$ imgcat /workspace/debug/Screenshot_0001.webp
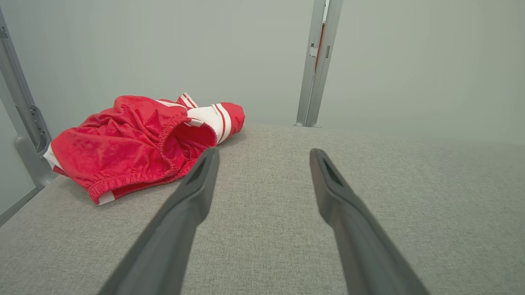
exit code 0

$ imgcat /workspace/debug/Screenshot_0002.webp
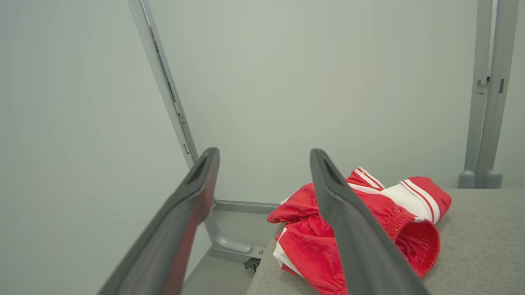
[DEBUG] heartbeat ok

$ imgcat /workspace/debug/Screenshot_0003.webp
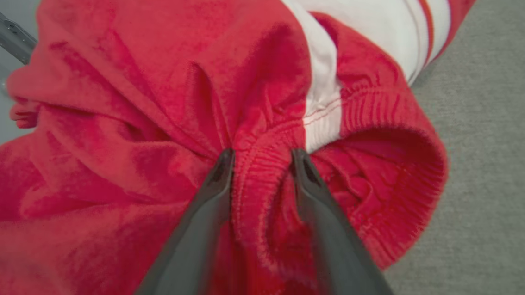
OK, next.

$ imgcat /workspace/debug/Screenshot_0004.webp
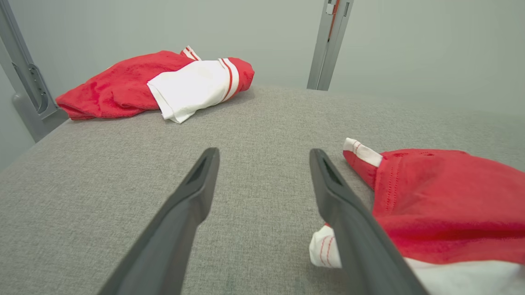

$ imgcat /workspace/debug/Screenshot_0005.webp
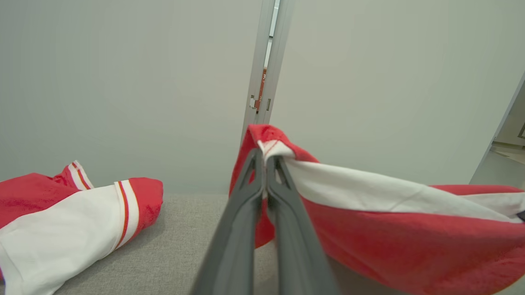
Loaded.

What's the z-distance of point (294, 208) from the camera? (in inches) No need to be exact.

About 3 inches.

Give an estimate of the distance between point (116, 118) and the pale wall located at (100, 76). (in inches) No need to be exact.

Straight line: 4 inches.

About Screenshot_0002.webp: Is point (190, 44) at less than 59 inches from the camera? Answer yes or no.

Yes

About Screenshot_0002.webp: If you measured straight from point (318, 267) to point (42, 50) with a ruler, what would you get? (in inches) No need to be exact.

Around 23 inches.

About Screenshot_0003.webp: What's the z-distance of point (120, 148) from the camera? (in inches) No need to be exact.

3 inches.

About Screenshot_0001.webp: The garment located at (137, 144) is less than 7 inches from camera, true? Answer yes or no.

No

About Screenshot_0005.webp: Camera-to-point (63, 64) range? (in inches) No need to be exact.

20 inches.

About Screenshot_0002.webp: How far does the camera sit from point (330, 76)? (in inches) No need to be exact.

I'd estimate 27 inches.

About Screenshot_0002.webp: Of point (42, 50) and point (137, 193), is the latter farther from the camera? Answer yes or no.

Yes

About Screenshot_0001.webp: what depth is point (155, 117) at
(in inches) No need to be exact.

13 inches from the camera.

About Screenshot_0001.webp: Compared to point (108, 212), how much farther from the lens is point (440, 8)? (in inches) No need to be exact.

The gap is 14 inches.

